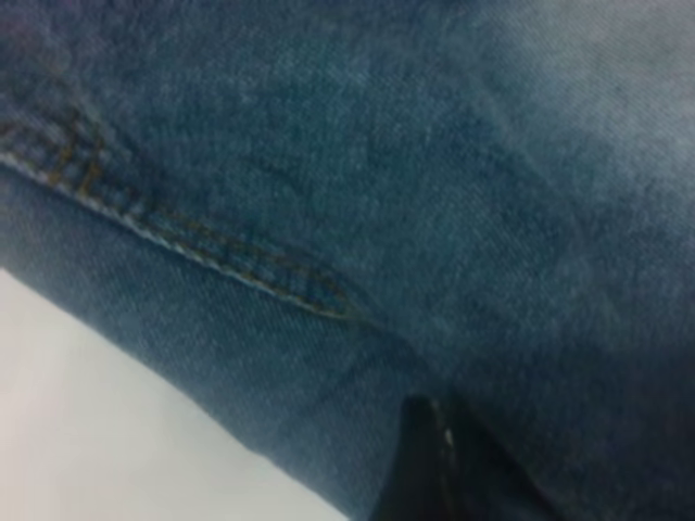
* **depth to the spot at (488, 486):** 0.092 meters
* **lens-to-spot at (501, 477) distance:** 0.094 meters
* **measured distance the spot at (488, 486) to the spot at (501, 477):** 0.003 meters
